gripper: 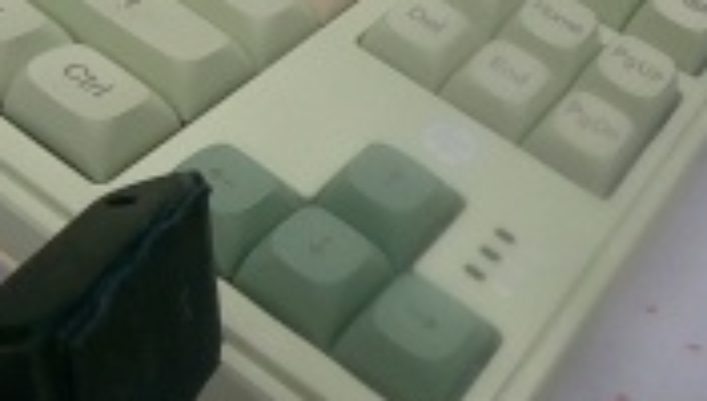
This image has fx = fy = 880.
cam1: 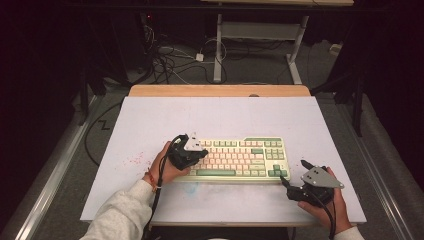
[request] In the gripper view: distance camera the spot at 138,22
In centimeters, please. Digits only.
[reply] 15.8
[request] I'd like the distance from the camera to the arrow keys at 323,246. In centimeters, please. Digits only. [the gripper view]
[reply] 13.4
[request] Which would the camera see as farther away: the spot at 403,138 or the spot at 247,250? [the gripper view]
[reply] spot at 403,138
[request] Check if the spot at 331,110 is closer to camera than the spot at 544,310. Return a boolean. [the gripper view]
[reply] false
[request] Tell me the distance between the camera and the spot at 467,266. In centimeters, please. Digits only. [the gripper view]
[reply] 14.3
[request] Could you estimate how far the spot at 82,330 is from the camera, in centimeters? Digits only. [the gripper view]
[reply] 7.0
